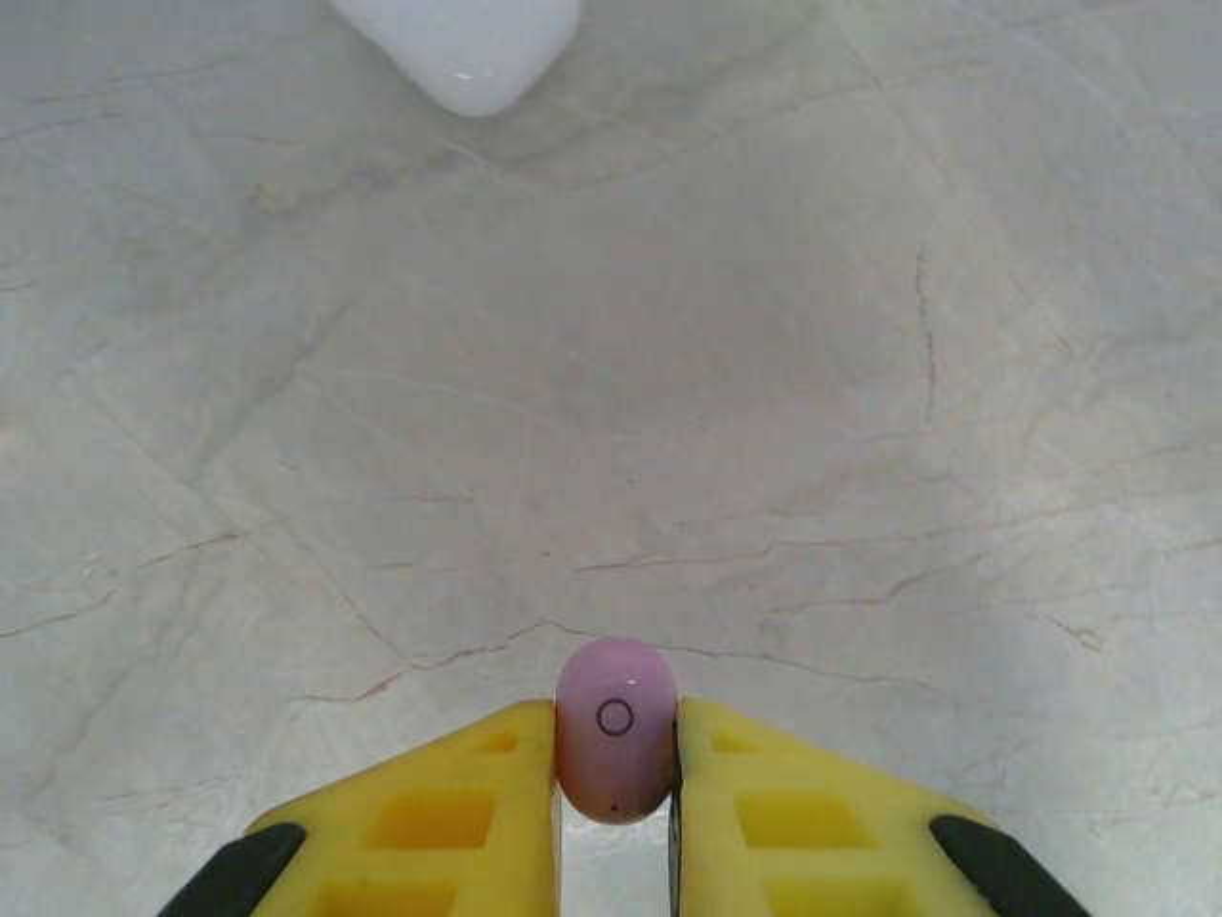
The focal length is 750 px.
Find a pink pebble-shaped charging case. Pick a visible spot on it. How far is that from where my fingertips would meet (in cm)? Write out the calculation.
Where the fingertips would meet: pixel (613, 744), depth ≈ 9.3 cm
Pink pebble-shaped charging case: pixel (617, 692), depth ≈ 8.7 cm
Ahead = object depth - fingertip depth = 8.7 - 9.3 = -0.6 cm
Right of the fingertips ≈ 0.0 cm
Down from the fingertips ≈ -0.8 cm
Total distance = √(ahead² + right² + down²) = √((-0.6)² + 0.0² + (-0.8)²) = 1.0 cm
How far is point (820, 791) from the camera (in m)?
0.069
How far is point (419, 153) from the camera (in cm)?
18.9
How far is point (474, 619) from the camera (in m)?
0.193
